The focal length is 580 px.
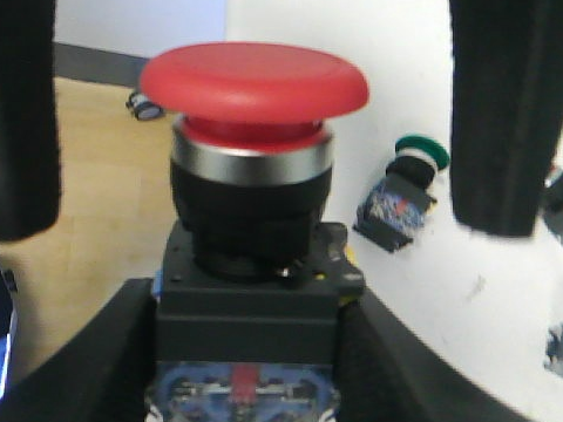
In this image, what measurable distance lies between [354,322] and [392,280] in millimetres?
292

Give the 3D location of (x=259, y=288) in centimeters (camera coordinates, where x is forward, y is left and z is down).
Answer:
(10.2, 0.4, 1.4)

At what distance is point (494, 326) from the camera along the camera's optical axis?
0.40 metres

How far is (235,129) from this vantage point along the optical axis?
0.09 metres

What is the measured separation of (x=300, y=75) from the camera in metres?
0.09

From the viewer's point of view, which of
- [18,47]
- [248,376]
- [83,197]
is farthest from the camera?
[83,197]

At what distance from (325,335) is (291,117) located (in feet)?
0.13

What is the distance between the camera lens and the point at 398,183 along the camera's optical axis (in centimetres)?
38.2

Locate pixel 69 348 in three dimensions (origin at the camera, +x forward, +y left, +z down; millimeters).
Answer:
(84, 31, 20)

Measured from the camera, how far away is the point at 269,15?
1.396 ft

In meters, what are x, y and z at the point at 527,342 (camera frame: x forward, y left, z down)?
(0.404, -0.162, 0.087)

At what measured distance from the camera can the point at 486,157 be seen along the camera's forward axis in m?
0.11

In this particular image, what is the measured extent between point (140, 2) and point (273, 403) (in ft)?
3.42

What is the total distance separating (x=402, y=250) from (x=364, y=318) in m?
0.30

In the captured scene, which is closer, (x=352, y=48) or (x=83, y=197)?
(x=352, y=48)

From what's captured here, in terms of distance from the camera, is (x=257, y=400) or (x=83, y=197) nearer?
(x=257, y=400)

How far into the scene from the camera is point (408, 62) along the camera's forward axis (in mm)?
447

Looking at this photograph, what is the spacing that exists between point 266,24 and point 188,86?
0.35 m

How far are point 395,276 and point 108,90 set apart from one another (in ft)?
3.07

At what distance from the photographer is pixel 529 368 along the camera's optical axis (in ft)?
1.31

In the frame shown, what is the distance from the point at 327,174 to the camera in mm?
104

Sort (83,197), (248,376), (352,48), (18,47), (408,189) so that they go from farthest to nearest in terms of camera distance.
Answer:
(83,197) > (352,48) > (408,189) > (248,376) > (18,47)
